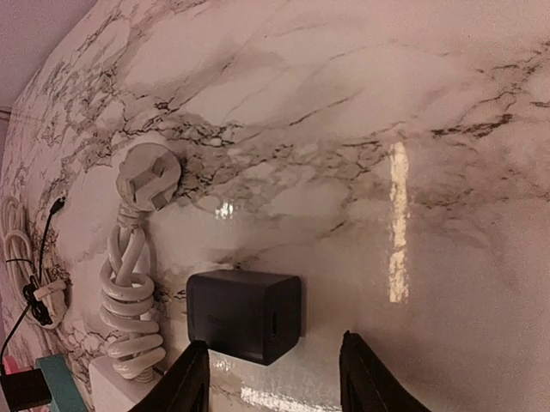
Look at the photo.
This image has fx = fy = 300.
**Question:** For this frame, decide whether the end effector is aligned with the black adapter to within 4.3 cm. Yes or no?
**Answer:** Yes

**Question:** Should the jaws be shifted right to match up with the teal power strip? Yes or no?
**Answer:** No

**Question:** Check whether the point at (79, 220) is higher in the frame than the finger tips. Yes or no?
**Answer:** Yes.

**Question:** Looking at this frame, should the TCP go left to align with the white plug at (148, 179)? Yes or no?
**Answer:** Yes

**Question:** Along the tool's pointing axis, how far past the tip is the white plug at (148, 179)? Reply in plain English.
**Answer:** For the fingertips to be even with the white plug at (148, 179), the arm must advance 6.3 cm.

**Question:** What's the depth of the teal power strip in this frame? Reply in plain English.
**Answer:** The range from the camera to the teal power strip is 20.6 cm.

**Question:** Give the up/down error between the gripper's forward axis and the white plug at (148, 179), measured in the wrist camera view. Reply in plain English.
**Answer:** Seen from the wrist camera, the white plug at (148, 179) sits off the gripper axis vertically, at 4.0 cm up.

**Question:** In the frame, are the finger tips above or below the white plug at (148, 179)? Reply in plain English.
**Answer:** The finger tips appear below the white plug at (148, 179) in the frame.

